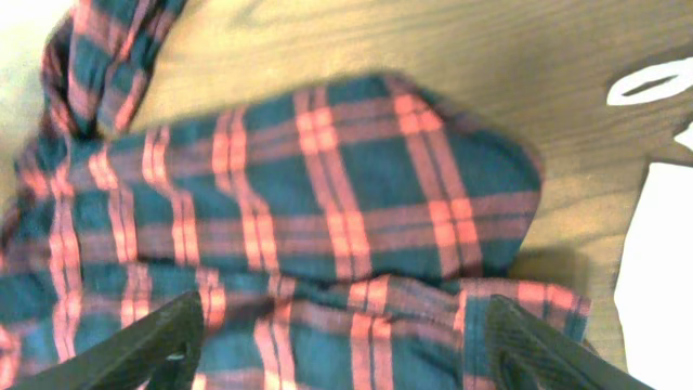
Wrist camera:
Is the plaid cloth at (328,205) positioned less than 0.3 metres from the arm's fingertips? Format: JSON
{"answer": true}
